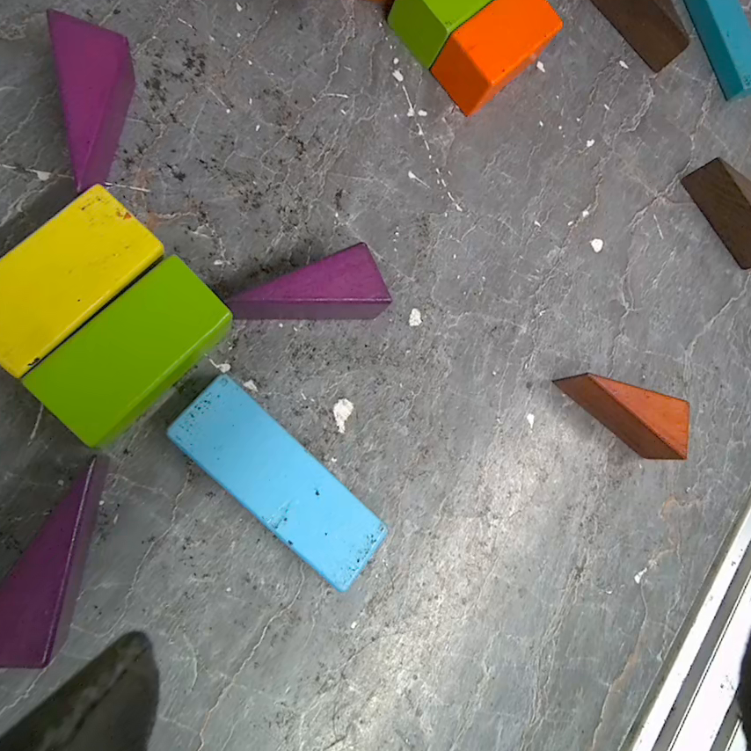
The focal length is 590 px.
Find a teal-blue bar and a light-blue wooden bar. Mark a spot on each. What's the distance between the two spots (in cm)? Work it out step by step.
Teal-blue bar: at (718, 23), depth ~ 36.1 cm
Light-blue wooden bar: at (277, 482), depth ~ 21.8 cm
Difference across the image ~ 32.5 cm
Depth difference = 36.1 - 21.8 = 14.3 cm
Straight-line distance = sqrt(difference across the image**2 + depth difference**2) = sqrt(32.5**2 + 14.3**2) = 35.5 cm
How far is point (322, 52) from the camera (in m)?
0.273
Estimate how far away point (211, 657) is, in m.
0.213
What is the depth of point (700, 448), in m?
0.315
